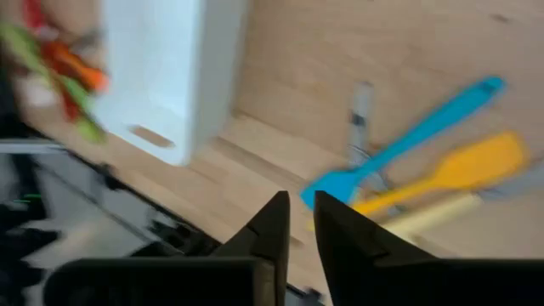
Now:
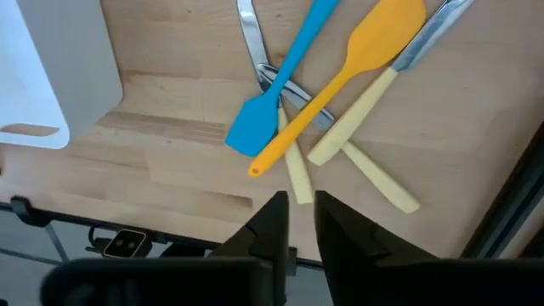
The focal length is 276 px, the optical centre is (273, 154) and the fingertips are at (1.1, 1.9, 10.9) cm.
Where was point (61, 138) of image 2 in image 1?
[175, 154]
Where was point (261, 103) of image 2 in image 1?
[344, 177]
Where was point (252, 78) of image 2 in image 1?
[344, 154]
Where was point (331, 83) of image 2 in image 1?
[413, 187]
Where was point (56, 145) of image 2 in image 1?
[170, 161]
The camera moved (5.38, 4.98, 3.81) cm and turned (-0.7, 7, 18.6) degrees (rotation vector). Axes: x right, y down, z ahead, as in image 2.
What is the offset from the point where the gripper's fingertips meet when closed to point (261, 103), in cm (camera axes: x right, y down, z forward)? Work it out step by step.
Same point in image 1: (344, 177)
Lens distortion: small
Corrected for the turn = (344, 177) rotated by (0.7, -7, -18.6) degrees = (312, 155)
Parallax in y = 155 - 103 = 52 px
Pixels from centre = 155 - 154 = 1 px
Depth = (focal length * move down - pixels from centre * move ahead) / parallax = (276 * 4.98 - 1 * 3.81) / 52 = (1374.48 - 3.81) / 52 = 1370.67 / 52 = 26.4 cm
Right of the camera = (x - centre x) * depth / focal length = (261 - 273) * 26.4 / 276 = -1.1 cm
Down from the camera = (y - centre y) * depth / focal length = (103 - 154) * 26.4 / 276 = -4.9 cm
Offset = (right, down, depth) - fingertips = (-1.1, -4.9, 26.4) - (1.1, 1.9, 10.9) = (-2.2, -6.8, 15.5) cm
Between the fingers? no
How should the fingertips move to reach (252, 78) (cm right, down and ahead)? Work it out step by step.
Same point in image 1: (344, 154)
Lens distortion: small
Corrected for the turn = (344, 154) rotated by (0.7, -7, -18.6) degrees = (305, 134)
Parallax in y = 134 - 78 = 56 px
Pixels from centre = 134 - 154 = -20 px
Depth = (focal length * move down - pixels from centre * move ahead) / parallax = (276 * 4.98 - (-20) * 3.81) / 56 = (1374.48 - (-76.2)) / 56 = 1450.68 / 56 = 25.9 cm
Right of the camera = (x - centre x) * depth / focal length = (252 - 273) * 25.9 / 276 = -2.0 cm
Down from the camera = (y - centre y) * depth / focal length = (78 - 154) * 25.9 / 276 = -7.1 cm
Offset = (right, down, depth) - fingertips = (-2.0, -7.1, 25.9) - (1.1, 1.9, 10.9) = (-3.1, -9.0, 15.0) cm
Between the fingers? no
